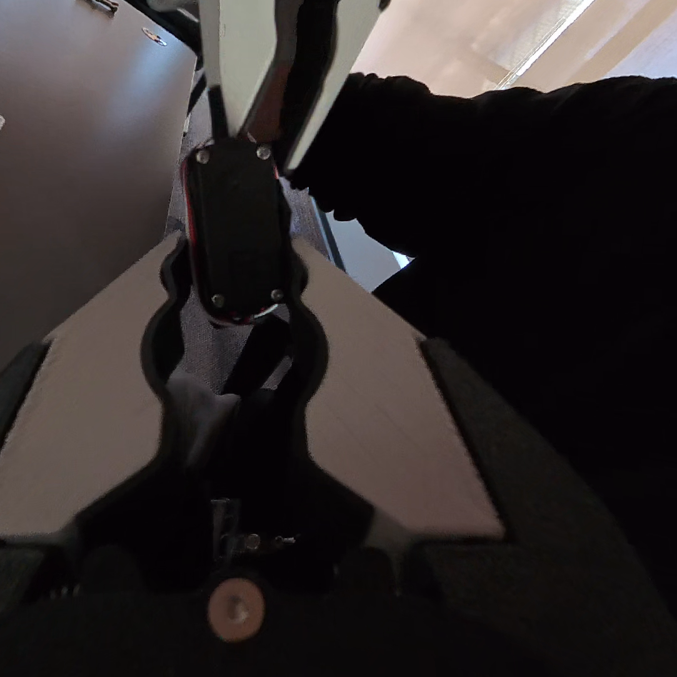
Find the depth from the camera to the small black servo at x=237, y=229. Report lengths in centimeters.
11.9cm
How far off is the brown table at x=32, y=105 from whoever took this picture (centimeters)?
28.5cm
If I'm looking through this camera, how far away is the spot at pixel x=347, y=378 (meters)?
0.088m
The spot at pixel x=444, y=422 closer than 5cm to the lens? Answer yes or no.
No
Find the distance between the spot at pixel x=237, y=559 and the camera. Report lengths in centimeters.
30.8cm
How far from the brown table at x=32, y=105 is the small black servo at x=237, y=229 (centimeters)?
27.4cm
